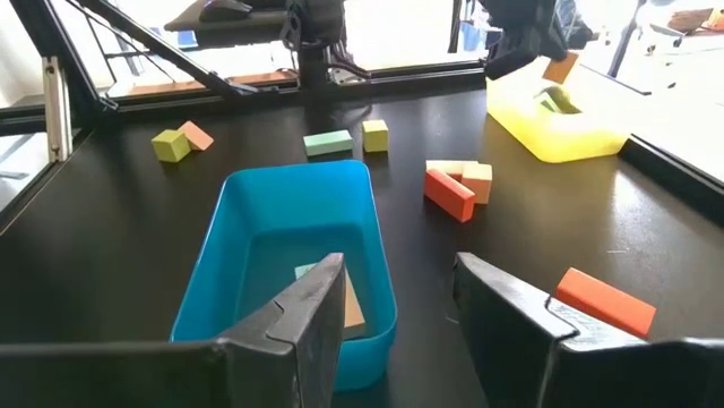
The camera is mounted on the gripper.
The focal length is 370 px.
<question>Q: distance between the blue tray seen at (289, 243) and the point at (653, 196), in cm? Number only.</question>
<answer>38.9</answer>
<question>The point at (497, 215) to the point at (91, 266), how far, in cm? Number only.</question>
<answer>39.5</answer>
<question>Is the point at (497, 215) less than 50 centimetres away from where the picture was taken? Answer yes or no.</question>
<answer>Yes.</answer>
